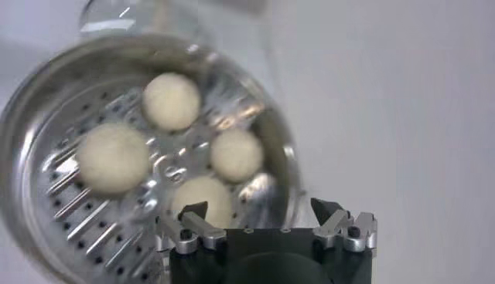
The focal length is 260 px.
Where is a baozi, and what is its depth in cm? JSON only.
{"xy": [172, 100], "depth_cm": 31.7}
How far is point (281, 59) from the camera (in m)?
0.695
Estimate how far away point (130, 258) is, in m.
0.258
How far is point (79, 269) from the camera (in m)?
0.233
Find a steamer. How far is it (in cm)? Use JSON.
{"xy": [23, 116], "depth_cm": 22.1}
